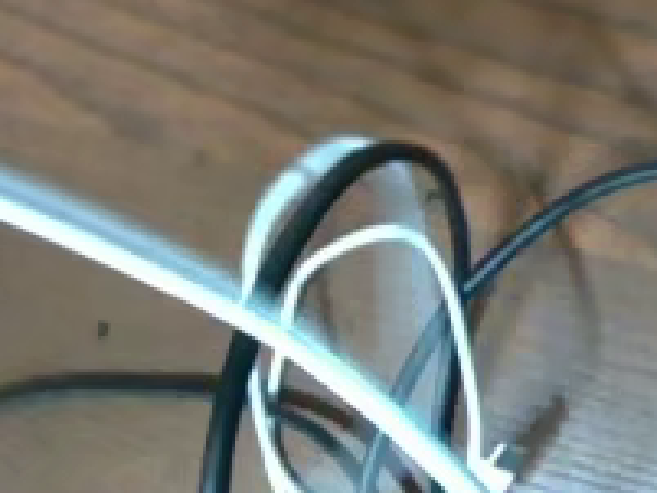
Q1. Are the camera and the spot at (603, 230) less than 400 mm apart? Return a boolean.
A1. True

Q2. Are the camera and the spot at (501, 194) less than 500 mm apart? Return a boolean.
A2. True

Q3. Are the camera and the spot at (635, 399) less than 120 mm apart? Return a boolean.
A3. False

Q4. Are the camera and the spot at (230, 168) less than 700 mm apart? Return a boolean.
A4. True

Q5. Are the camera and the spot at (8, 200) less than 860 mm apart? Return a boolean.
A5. True

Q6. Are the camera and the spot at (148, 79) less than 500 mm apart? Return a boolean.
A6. True

